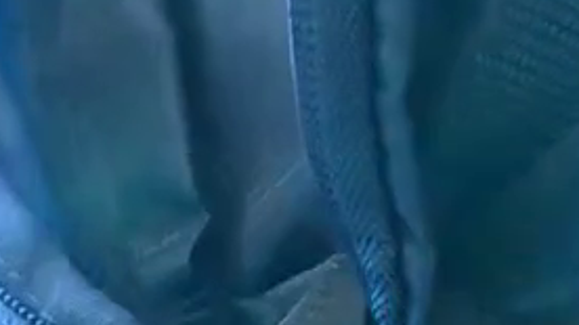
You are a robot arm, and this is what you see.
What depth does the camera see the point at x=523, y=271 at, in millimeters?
110
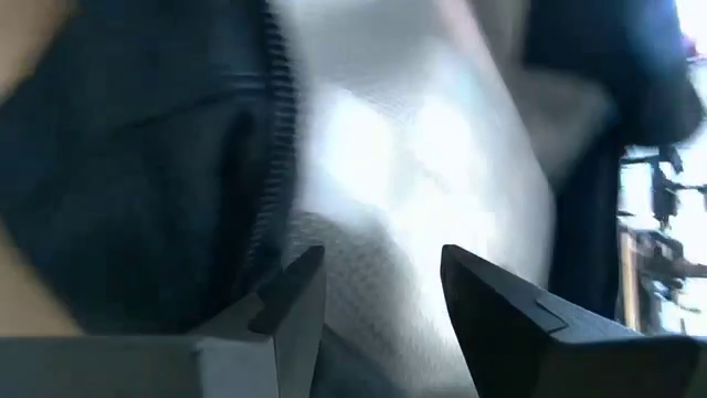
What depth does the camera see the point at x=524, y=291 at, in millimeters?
74
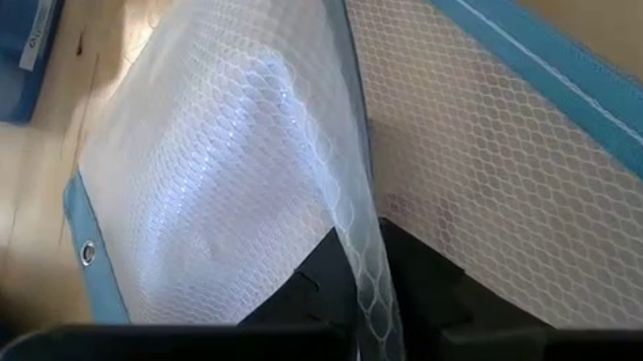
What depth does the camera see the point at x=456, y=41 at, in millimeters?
166
